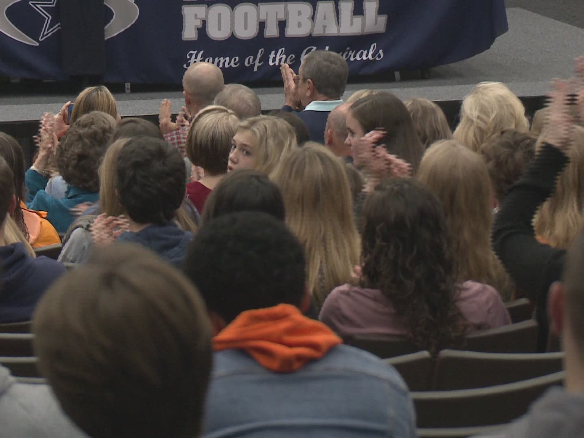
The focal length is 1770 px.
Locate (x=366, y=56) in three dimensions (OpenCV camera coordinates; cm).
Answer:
(59, -127, 1390)

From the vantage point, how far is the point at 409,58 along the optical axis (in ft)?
45.8

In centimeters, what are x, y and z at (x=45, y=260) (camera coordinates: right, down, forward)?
(-70, 12, 500)

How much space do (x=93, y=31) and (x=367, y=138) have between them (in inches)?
262

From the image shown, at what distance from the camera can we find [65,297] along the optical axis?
205 cm

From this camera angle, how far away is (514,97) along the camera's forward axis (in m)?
8.12

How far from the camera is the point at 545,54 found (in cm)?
1587

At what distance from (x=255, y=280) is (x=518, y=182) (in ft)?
3.04

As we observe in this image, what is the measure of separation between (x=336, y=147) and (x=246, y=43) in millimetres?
5498

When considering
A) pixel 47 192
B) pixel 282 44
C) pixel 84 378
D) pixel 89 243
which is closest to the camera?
pixel 84 378

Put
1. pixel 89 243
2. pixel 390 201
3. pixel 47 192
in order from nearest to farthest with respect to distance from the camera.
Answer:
pixel 390 201 < pixel 89 243 < pixel 47 192

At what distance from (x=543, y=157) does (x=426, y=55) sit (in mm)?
10397

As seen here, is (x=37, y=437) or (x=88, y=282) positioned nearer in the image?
(x=88, y=282)

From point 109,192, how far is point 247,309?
8.99ft

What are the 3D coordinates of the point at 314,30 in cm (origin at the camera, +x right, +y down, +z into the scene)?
(17, -144, 1351)

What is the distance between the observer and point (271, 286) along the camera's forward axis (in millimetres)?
3025

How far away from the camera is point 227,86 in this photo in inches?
361

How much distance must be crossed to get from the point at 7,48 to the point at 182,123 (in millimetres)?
3572

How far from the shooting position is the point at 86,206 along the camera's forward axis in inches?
277

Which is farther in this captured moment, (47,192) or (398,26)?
(398,26)

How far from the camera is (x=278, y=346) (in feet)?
8.96

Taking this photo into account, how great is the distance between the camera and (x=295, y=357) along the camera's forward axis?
271cm

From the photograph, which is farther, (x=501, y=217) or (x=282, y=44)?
(x=282, y=44)
